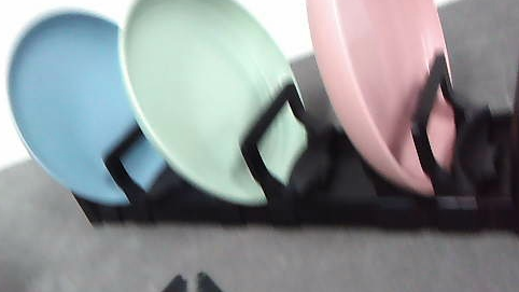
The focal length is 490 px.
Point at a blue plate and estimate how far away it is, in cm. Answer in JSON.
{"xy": [73, 113], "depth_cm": 50.1}
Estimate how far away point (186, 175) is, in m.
0.35
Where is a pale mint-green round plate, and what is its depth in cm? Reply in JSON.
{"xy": [205, 67], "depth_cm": 43.9}
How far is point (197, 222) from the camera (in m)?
0.44
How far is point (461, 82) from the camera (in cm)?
46.1
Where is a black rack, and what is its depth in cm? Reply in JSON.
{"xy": [334, 180], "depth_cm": 40.8}
